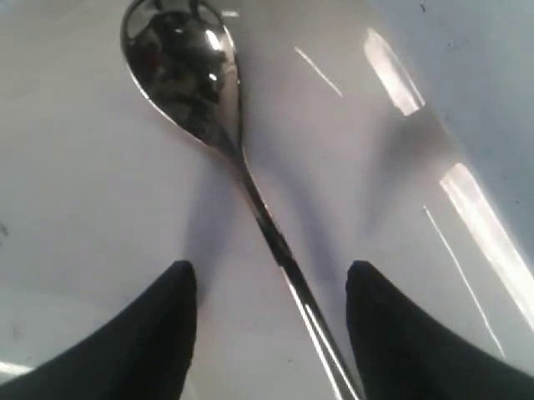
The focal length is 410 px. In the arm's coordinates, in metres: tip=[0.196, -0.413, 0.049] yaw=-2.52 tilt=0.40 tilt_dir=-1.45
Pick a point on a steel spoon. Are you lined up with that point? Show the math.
Steel spoon: pixel (179, 70)
Going straight down, the gripper lands at: (263, 280)
Gap right in the image ≈ -0.026 m
Gap up in the image ≈ 0.062 m
Image right, in the arm's axes = (cos(yaw), sin(yaw)) = (cos(-2.52), sin(-2.52)) = (-0.813, -0.582)
Image up, in the arm's axes = (-sin(yaw), cos(yaw)) = (0.582, -0.813)
Move = gap right * image right + gap up * image up = -0.026 * (-0.813, -0.582) + 0.062 * (0.582, -0.813) = (0.057, -0.035) m
Target = tip + move = (0.196, -0.413) + (0.057, -0.035) = (0.253, -0.448) m
Length of the move = sqrt(0.057^2 + (-0.035)^2) = 0.067 m
Lined up (within 0.02 m)? 0.067 >= 0.02, so no
